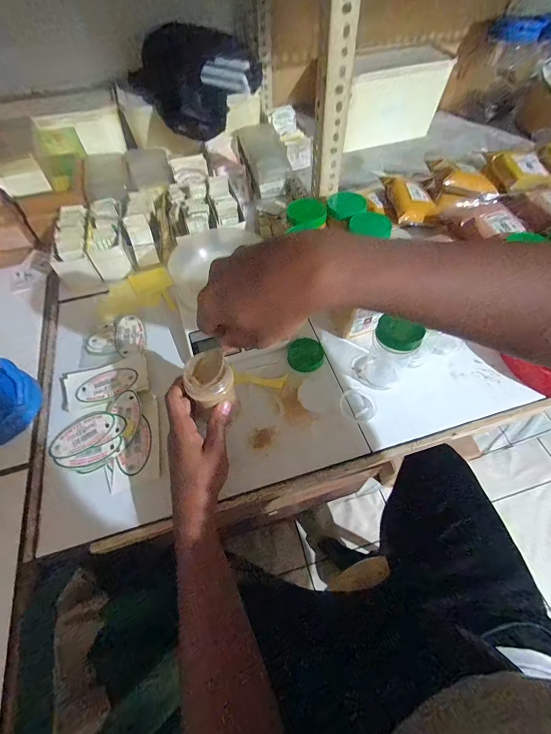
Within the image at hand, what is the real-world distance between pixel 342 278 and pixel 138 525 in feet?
1.150

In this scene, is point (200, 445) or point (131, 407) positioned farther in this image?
point (131, 407)

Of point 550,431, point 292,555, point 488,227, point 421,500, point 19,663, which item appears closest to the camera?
point 19,663

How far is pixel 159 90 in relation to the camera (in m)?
0.569

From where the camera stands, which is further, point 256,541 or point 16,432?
point 256,541

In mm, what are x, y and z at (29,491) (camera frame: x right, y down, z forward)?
(-297, 150, 391)

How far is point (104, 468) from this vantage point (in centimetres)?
40.4

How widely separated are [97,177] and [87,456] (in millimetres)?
567

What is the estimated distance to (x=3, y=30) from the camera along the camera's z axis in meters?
0.599

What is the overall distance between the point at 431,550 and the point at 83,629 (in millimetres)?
602

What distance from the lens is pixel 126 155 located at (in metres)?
0.670

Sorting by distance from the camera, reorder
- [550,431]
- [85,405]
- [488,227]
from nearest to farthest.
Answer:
[85,405], [488,227], [550,431]

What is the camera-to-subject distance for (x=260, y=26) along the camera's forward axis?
658mm

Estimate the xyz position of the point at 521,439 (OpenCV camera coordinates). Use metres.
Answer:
(0.902, 0.264, 1.190)

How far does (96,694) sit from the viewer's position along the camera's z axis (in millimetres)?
366

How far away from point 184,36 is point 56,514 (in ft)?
2.386

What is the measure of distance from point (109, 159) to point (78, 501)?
2.148 ft

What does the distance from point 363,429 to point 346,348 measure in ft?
0.430

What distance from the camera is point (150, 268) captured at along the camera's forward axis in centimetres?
59.7

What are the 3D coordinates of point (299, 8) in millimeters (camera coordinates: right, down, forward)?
(49, -733, 662)

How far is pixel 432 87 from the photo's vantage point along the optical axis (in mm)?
794

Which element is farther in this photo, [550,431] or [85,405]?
[550,431]

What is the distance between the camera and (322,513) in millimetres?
1056
